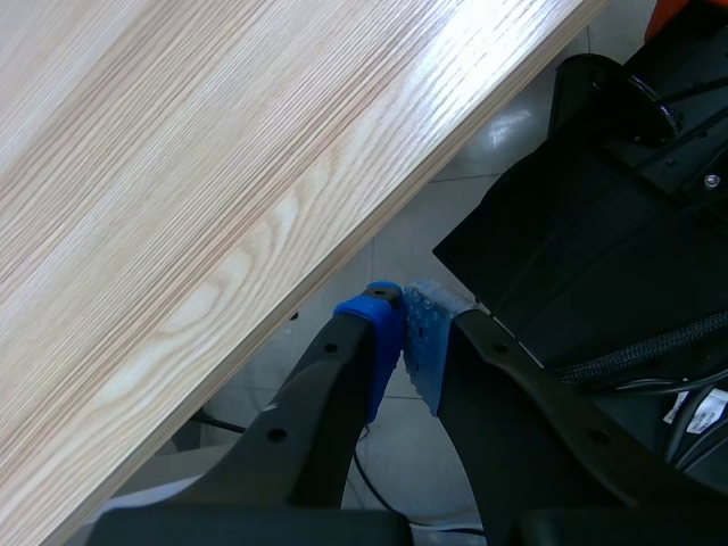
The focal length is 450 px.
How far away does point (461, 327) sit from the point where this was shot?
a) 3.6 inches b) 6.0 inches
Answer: a
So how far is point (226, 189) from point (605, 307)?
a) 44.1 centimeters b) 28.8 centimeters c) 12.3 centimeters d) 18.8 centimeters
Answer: b
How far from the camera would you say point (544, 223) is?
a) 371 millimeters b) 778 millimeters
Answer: a
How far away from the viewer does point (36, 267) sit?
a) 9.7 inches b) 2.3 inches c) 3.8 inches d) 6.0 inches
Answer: a
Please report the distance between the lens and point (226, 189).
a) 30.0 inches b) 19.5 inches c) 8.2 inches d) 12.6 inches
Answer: c
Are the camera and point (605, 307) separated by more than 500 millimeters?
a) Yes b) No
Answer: b
